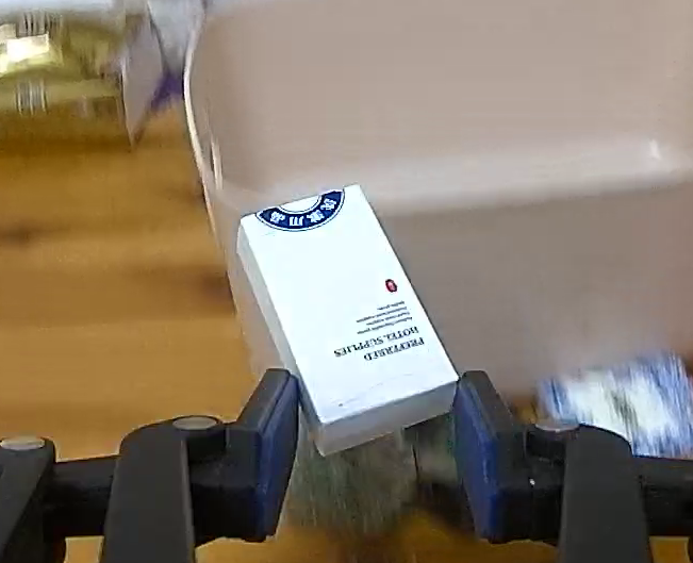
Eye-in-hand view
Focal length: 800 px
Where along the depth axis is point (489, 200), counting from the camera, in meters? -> about 0.233 meters
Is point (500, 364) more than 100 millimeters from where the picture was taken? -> yes
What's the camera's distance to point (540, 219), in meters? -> about 0.241 meters
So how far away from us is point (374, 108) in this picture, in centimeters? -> about 42.4 centimeters
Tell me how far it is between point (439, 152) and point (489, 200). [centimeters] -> about 21.9 centimeters
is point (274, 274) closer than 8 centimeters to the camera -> no
